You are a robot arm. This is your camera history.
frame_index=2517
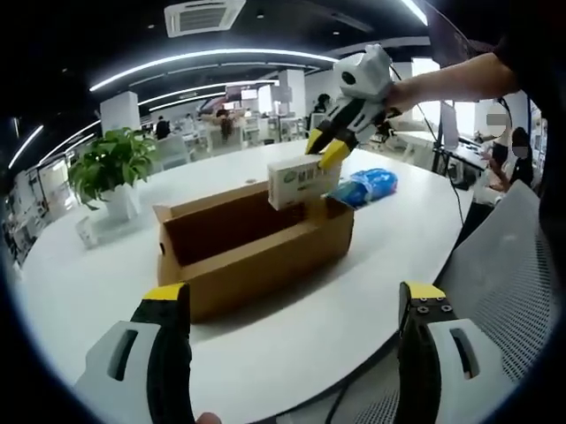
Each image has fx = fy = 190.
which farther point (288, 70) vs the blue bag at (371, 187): Point (288, 70)
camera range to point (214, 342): 0.179 m
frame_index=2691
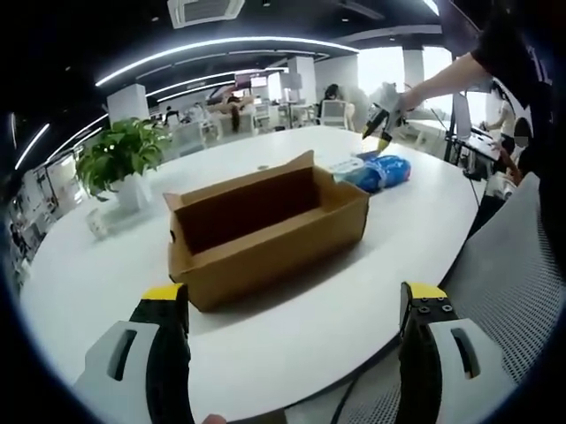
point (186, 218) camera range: 0.290 m
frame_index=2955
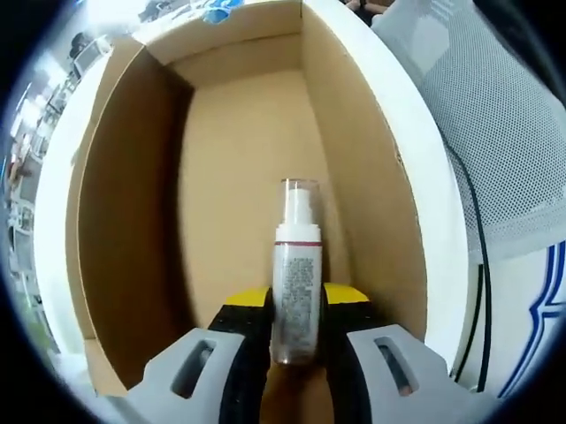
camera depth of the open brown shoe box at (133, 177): 0.102 m
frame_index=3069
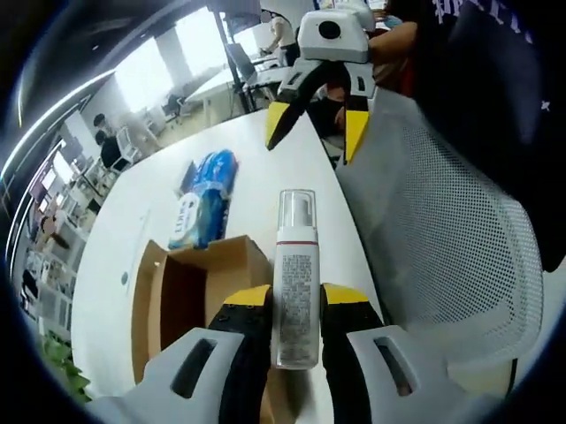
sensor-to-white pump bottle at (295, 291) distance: 0.098 m
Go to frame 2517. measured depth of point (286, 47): 3.696 m
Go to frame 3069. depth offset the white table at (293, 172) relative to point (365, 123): 0.299 m
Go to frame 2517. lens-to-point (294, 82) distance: 5.531 m
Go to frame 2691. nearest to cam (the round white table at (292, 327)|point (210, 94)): The round white table at (292, 327)
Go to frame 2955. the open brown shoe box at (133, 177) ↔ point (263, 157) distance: 0.109 m
